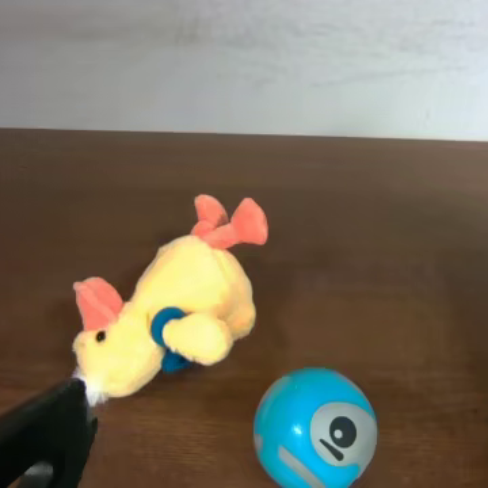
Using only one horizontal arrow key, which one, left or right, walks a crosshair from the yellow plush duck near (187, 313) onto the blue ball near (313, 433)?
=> right
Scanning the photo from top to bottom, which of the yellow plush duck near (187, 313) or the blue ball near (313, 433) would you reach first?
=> the yellow plush duck
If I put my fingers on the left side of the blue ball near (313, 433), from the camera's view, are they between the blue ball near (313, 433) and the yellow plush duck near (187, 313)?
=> yes
